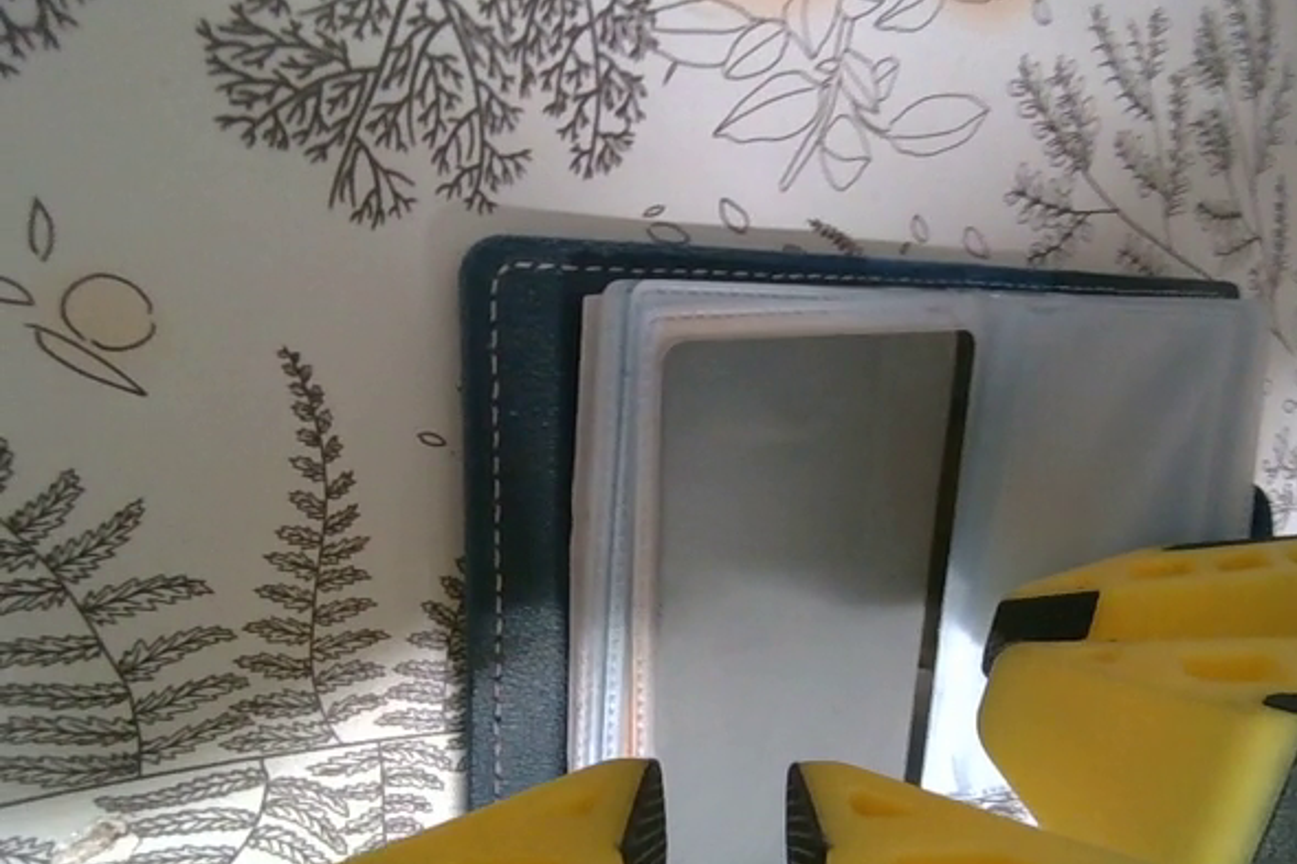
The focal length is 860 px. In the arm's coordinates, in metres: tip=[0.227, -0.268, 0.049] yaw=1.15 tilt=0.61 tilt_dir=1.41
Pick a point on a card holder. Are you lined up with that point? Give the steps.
Card holder: pixel (517, 506)
Where the gripper would land if lowered vertically: (612, 691)
Gap right in the image ≈ -0.009 m
Gap up in the image ≈ 0.028 m
Image right, in the arm's axes = (cos(yaw), sin(yaw)) = (cos(1.15), sin(1.15)) = (0.408, 0.913)
Image up, in the arm's axes = (-sin(yaw), cos(yaw)) = (-0.913, 0.408)
Move = gap right · image right + gap up · image up = -0.009 · (0.408, 0.913) + 0.028 · (-0.913, 0.408) = (-0.029, 0.003) m
New position = tip + move = (0.227, -0.268) + (-0.029, 0.003) = (0.198, -0.265) m
Distance to move = √((-0.029)² + 0.003²) = 0.029 m
Lined up (within 0.02 m)? 0.029 ≥ 0.02, so no
